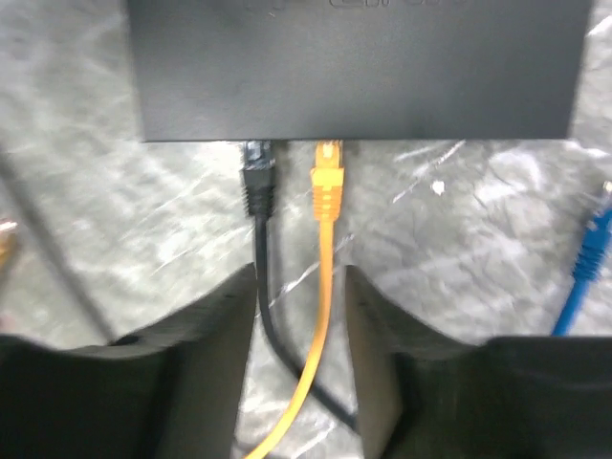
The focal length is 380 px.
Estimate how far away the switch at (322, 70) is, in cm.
13.4
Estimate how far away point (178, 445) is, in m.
0.070
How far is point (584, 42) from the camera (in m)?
0.123
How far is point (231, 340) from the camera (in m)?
0.099
